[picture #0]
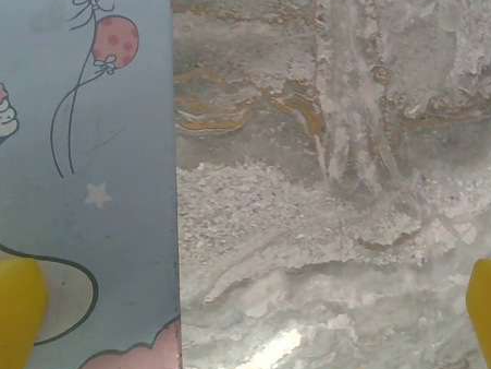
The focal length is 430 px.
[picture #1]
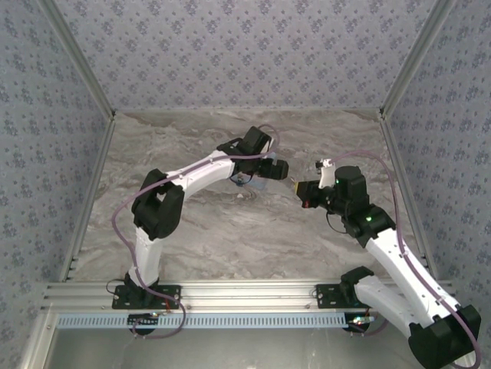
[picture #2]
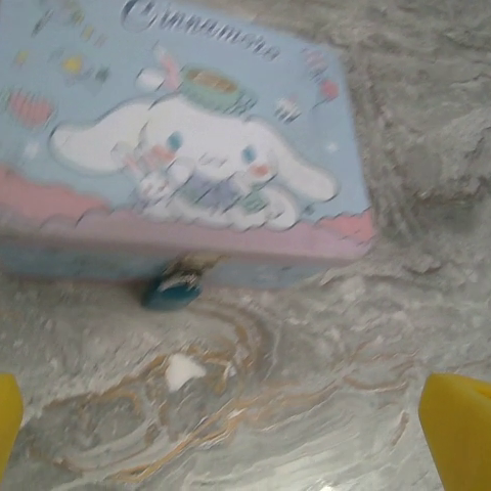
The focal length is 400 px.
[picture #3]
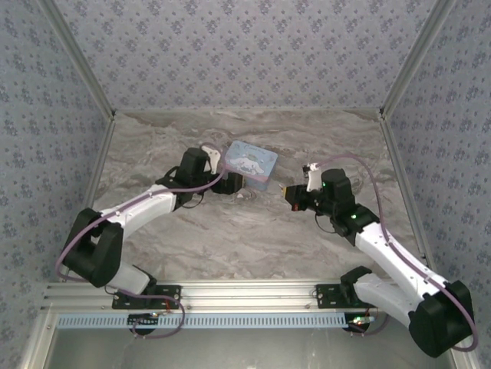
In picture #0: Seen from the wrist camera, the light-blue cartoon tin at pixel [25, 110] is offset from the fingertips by 2 in to the left.
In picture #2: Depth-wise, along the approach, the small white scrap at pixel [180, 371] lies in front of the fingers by 4 in.
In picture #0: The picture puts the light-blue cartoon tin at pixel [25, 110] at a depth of 4 in.
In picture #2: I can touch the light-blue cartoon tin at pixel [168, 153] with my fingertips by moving 1 in to the left, 1 in up and 4 in forward.
